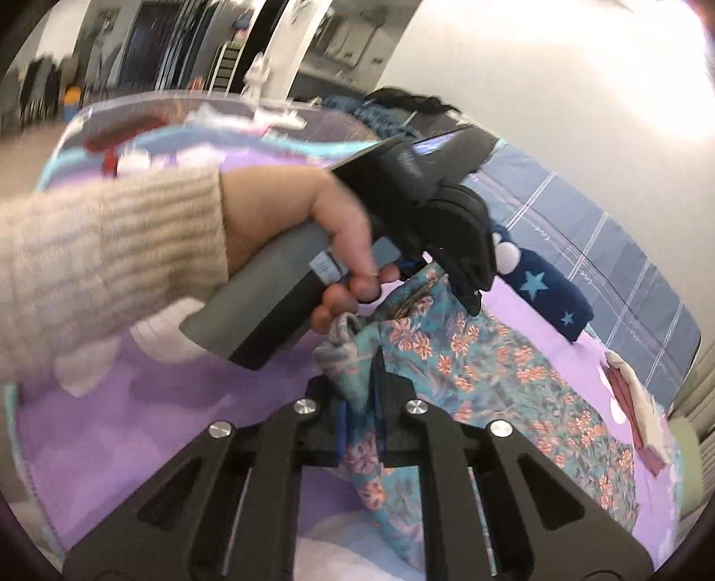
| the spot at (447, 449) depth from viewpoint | 6.0 centimeters |
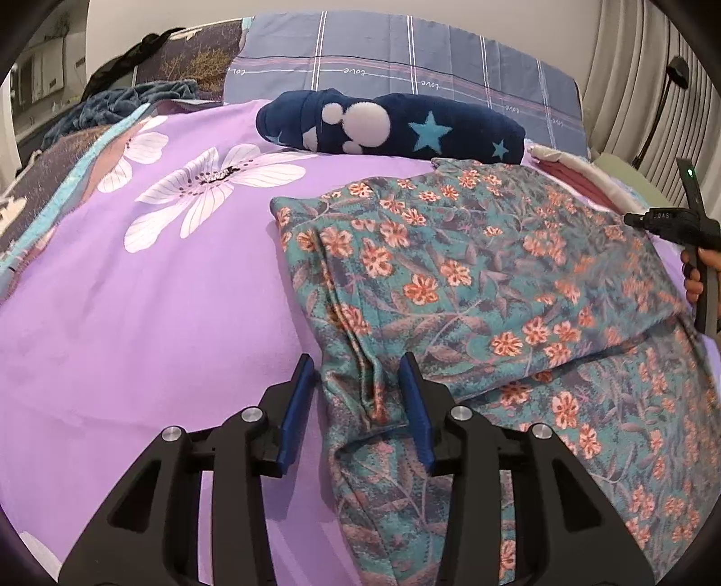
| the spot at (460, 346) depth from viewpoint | 11.7 centimeters |
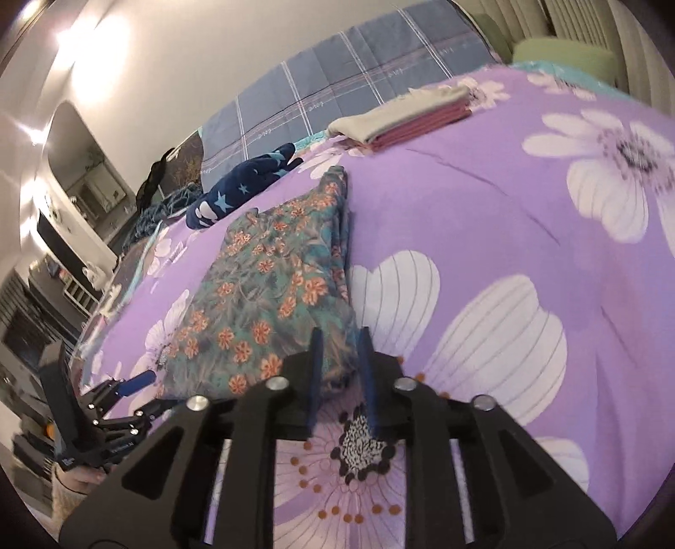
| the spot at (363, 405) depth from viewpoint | 13.3 centimeters |
